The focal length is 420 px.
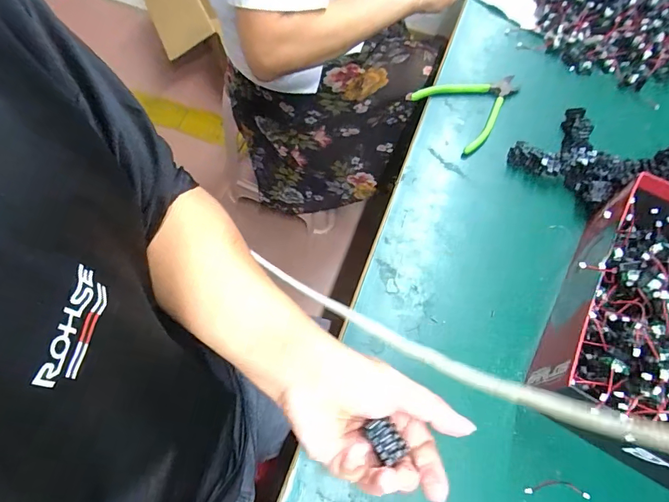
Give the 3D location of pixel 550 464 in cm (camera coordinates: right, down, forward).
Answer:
(18.8, 18.6, 36.1)

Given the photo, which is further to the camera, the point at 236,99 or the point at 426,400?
the point at 236,99

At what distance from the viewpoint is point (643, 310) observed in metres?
0.349

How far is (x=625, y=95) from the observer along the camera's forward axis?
0.552 meters

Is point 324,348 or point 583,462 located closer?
point 324,348

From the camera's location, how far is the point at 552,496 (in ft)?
1.153

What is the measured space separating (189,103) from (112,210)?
4.299 ft

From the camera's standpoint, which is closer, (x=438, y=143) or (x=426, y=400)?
(x=426, y=400)

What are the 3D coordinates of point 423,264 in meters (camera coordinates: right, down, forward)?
(0.096, 0.014, 0.446)

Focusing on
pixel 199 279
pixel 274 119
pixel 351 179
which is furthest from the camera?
pixel 351 179

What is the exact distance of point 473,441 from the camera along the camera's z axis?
1.200 ft

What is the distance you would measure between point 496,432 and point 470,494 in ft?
0.185

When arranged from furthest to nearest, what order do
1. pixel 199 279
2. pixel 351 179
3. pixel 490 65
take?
pixel 351 179 > pixel 490 65 > pixel 199 279

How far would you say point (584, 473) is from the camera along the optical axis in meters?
0.358

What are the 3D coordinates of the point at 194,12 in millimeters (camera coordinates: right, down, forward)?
(-480, -818, 1423)

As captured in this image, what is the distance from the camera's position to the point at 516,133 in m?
0.517

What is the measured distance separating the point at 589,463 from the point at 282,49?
568mm

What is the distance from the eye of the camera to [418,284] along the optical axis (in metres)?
0.438

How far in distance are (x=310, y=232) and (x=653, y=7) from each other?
2.895 feet

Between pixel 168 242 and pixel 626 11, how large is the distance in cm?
64.6

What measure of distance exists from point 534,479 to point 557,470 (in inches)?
0.87

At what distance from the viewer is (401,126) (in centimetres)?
85.1

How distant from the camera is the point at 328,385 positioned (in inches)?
11.79
